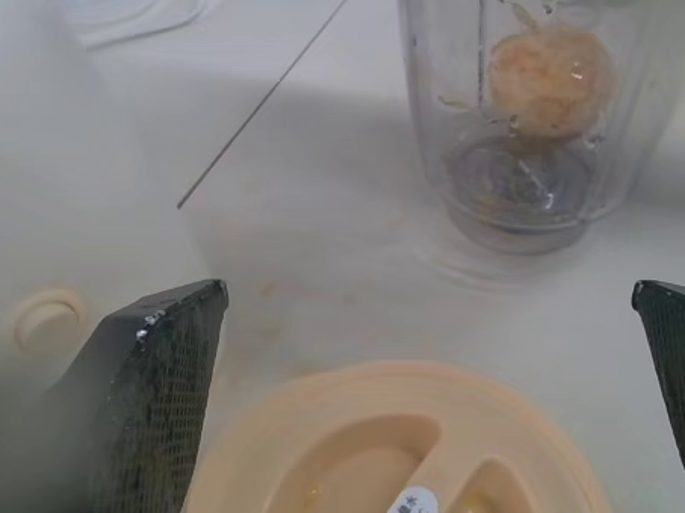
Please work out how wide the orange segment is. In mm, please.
The real-world width of the orange segment is close to 41 mm.

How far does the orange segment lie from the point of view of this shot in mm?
From the viewpoint of this photo, the orange segment is 200 mm away.

